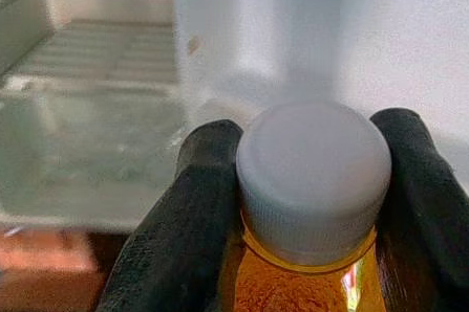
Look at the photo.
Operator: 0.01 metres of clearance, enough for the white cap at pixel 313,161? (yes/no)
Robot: No.
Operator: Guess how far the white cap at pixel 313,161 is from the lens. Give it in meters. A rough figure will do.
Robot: 0.07
